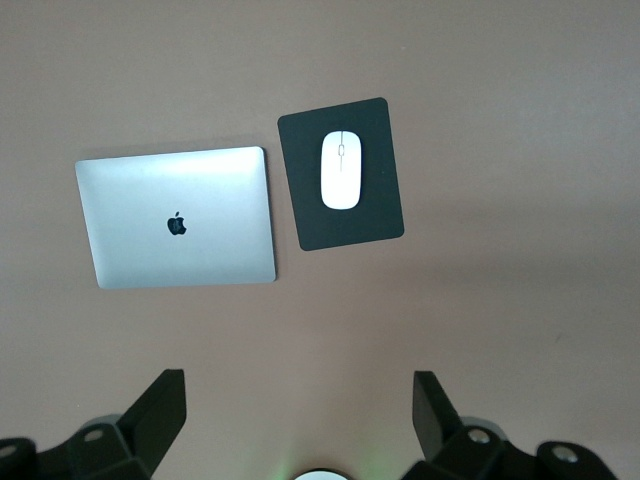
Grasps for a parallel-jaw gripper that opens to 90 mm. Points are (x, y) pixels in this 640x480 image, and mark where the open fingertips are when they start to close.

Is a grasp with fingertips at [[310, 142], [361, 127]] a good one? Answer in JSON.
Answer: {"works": false, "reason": "slips"}

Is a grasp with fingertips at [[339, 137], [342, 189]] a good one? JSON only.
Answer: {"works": false, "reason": "too_narrow"}

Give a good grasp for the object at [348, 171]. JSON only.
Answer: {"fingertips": [[315, 171], [366, 169]]}

